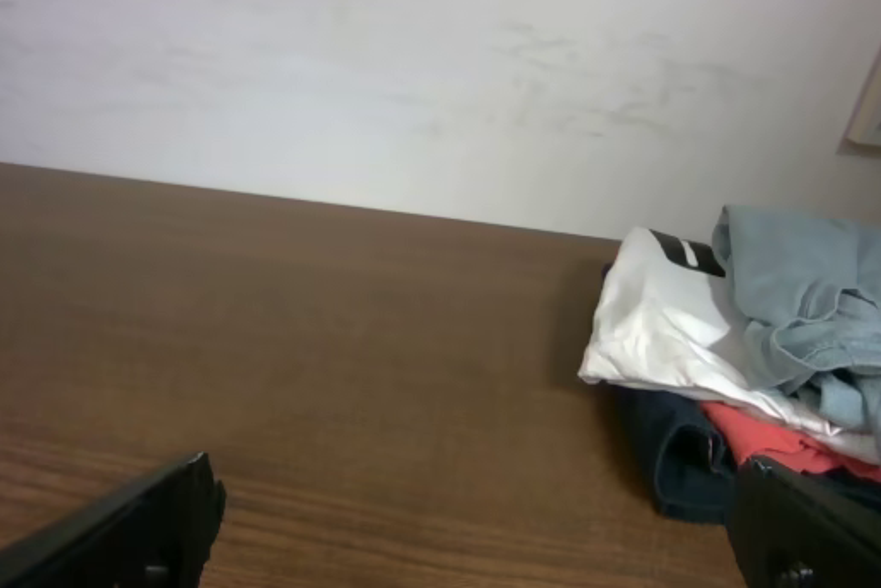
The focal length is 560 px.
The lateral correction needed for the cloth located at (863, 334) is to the right.
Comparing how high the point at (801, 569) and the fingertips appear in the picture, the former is lower.
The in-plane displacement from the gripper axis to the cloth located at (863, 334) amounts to 20.4 cm right and 7.5 cm down.
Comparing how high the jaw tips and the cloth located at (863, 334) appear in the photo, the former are lower.
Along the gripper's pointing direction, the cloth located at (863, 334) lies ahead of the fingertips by 18.0 cm.
